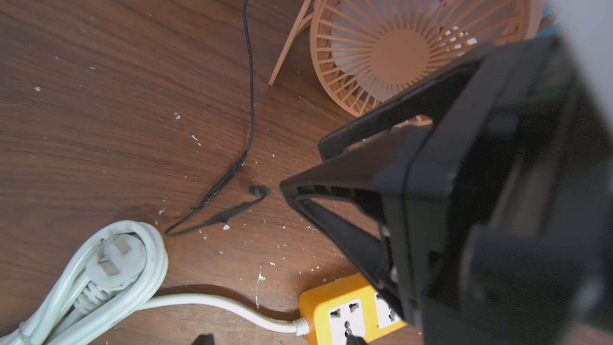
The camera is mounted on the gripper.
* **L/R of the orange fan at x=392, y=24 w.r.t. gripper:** Right
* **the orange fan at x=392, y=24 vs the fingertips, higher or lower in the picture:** Higher
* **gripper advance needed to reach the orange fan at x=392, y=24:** 0.12m
